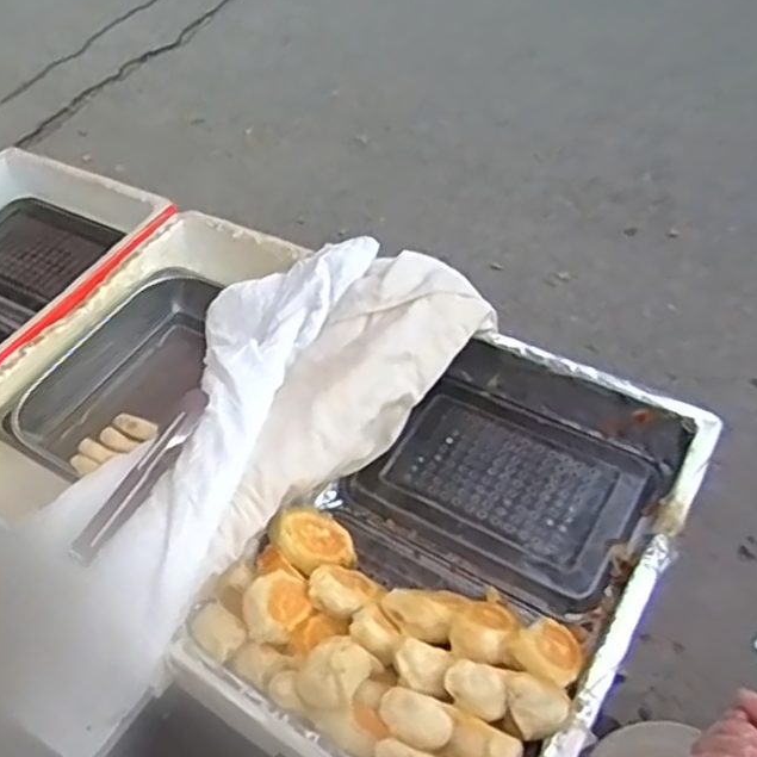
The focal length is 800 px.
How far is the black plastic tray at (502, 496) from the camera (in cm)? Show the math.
Opposite edges: (348, 478), (606, 585)
True span ~ 35.1 cm
Span in pixels = sqrt((606 - 348)**2 + (585 - 478)**2) = 279 px
Depth = focal length * true span / span in pixels = 800 * 35.1 / 279 = 100.6 cm
